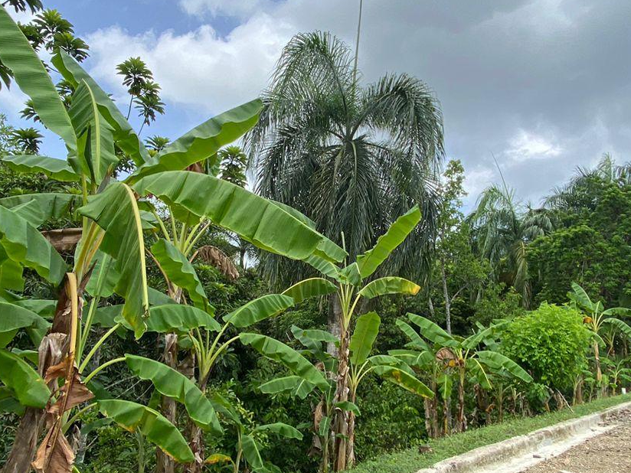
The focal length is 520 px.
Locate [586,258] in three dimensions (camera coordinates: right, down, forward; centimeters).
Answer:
(860, 71, 1641)

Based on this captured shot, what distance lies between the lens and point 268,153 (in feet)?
39.0

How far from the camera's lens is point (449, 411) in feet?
27.6

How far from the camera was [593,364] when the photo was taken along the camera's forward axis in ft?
38.6

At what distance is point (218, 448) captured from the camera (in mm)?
6424

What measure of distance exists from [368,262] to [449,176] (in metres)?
9.80

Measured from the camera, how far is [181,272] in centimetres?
321

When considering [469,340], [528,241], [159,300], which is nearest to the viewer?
[159,300]

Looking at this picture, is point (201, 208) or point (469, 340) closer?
point (201, 208)

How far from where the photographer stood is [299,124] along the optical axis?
11.9 m

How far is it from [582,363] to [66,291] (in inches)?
352

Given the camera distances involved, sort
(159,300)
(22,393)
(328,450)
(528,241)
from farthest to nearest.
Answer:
(528,241), (328,450), (159,300), (22,393)

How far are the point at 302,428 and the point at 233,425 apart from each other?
148 cm

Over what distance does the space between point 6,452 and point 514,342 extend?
7.23m

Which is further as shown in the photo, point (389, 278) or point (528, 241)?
point (528, 241)

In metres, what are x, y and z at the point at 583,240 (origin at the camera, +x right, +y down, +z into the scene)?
(8.49, 0.15, 16.40)

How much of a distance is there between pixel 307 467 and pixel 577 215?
15203 millimetres

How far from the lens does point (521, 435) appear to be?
6556 mm

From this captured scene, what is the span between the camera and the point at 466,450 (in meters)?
5.85

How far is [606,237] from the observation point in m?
17.3

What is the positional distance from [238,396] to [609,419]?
5937 millimetres

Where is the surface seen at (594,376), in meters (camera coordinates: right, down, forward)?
(5.97, 2.99, 10.98)

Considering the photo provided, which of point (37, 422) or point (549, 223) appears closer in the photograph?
point (37, 422)
